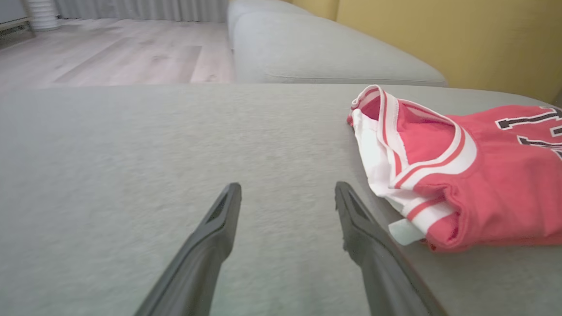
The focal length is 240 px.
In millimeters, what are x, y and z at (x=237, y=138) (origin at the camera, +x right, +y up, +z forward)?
(-39, 18, 219)

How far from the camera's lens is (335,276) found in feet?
0.414

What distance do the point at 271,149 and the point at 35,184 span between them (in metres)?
0.173

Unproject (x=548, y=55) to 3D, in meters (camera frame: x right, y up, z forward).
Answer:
(0.669, 0.259, 0.551)

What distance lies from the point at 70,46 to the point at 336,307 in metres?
2.614

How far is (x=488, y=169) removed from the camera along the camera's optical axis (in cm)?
14.9

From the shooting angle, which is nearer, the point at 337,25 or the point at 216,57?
the point at 337,25

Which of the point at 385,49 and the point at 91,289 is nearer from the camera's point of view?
the point at 91,289

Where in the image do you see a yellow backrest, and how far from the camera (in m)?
(460, 29), 0.664 m

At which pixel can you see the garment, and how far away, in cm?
(460, 170), 14.4 cm

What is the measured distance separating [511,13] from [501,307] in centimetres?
74.0

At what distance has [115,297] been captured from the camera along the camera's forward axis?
0.111 metres

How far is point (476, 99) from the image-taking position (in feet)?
1.268

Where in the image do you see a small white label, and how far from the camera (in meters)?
(405, 231), 0.136 meters

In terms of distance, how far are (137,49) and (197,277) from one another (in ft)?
7.545

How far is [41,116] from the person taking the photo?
9.62 inches

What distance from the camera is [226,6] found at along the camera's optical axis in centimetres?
306.1

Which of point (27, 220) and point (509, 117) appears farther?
point (509, 117)

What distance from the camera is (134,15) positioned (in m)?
2.988

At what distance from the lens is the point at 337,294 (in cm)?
11.9
